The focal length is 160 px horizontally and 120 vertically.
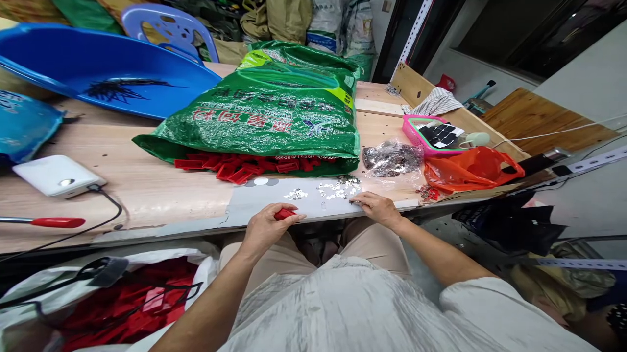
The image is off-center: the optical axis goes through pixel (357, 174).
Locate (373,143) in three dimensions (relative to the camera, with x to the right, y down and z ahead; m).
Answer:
(0.064, -0.163, 0.618)

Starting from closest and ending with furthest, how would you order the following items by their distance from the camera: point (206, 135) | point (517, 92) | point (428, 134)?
point (206, 135) → point (428, 134) → point (517, 92)

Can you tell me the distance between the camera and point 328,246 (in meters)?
0.851

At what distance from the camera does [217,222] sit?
1.090 feet

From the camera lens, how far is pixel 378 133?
2.220 feet

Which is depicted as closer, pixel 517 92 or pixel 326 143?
pixel 326 143

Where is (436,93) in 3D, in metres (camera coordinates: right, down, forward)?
(0.369, -0.498, 0.727)

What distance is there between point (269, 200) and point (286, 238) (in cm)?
16.7

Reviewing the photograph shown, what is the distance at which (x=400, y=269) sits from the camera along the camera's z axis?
1.293ft

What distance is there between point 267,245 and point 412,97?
1.103 m

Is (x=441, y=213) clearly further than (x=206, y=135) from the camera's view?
Yes

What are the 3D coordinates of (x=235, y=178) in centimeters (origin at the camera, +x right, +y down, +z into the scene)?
(-30.5, 1.3, 39.1)

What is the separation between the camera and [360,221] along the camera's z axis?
1.649 feet

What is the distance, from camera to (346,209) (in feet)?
1.317

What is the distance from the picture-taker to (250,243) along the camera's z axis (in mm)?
259

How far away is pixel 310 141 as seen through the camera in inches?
17.30

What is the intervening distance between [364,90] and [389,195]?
0.922 m

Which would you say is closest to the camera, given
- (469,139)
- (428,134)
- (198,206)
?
(198,206)

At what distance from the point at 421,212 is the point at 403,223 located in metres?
0.553

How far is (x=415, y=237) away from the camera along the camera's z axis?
1.089 ft

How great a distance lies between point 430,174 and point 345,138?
32.4 centimetres

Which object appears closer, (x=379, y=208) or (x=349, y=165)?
(x=379, y=208)

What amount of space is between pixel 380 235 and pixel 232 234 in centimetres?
39.3
